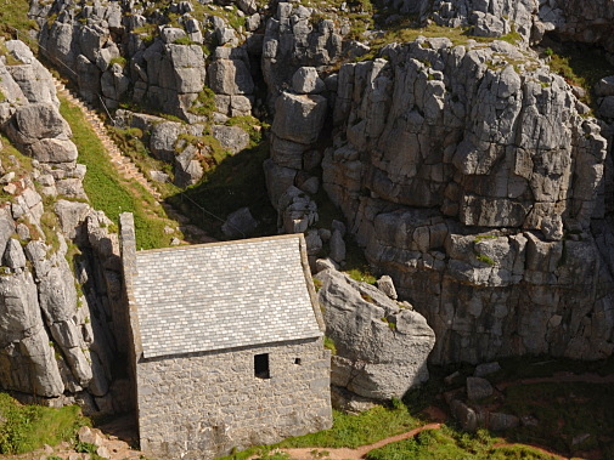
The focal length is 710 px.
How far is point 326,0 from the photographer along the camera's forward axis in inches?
1820

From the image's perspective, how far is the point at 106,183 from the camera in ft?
124

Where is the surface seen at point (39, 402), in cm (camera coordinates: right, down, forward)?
(-1055, 683, 2992)

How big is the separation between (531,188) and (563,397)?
9.76m

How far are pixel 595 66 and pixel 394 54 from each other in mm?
13063

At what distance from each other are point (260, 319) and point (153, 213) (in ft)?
38.5

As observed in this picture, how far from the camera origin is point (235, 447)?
3017 cm

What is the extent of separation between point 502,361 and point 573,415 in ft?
14.7

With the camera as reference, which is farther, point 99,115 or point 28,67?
point 99,115

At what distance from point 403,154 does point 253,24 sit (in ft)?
57.3

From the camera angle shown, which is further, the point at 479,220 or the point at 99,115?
the point at 99,115

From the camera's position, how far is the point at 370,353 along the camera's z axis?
32.0 metres

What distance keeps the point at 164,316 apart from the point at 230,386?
3.86 metres

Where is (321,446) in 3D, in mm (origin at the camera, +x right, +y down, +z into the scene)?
(675, 9038, 30398)

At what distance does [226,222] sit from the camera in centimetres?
3917

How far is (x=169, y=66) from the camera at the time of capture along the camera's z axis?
4299cm

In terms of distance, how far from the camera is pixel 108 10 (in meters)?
45.9

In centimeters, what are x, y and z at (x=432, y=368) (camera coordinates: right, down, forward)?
(618, 678, 3489)

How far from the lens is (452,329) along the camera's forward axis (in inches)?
1367

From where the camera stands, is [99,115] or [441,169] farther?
[99,115]

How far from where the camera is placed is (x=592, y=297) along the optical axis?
33.6 metres
